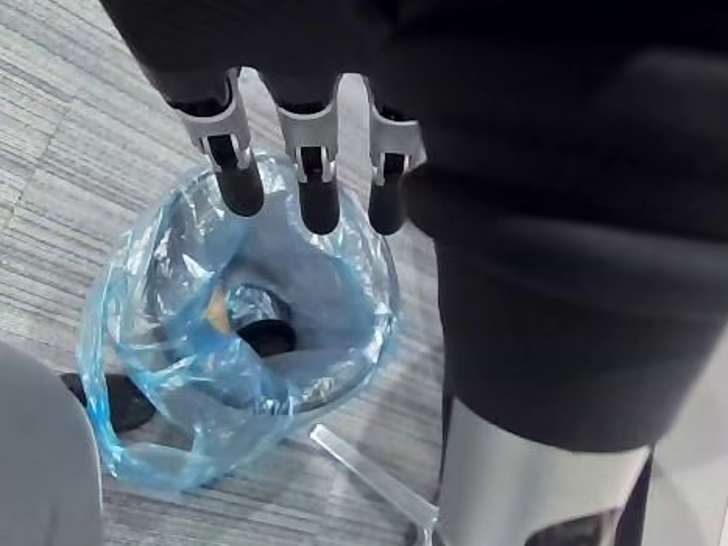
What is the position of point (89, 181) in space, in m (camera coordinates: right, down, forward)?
(-0.309, -0.103, 0.578)

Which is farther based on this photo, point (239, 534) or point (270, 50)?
point (239, 534)

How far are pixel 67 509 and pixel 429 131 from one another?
171mm

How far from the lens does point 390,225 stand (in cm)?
18.3

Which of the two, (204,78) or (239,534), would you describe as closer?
(204,78)

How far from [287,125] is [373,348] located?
0.327 m

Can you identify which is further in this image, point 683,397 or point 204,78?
point 204,78

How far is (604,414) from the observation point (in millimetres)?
60

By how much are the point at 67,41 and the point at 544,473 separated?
2.305ft

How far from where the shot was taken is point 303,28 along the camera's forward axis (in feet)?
0.237

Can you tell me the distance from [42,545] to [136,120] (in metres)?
0.553

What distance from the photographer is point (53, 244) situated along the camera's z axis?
1.830 ft

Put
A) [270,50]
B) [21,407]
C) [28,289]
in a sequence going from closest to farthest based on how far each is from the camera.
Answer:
[270,50] < [21,407] < [28,289]

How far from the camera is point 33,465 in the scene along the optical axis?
0.155m

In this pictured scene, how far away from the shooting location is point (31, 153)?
561 millimetres

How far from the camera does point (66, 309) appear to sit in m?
0.555

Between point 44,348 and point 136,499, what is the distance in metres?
0.194

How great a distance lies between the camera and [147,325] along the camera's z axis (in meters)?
0.373

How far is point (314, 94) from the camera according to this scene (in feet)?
0.424

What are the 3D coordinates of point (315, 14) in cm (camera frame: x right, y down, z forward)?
(-0.7, -3.6, 6.9)

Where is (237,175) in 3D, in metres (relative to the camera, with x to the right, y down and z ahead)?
(-0.042, -0.032, 0.164)

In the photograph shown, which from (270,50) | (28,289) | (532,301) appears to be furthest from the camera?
(28,289)
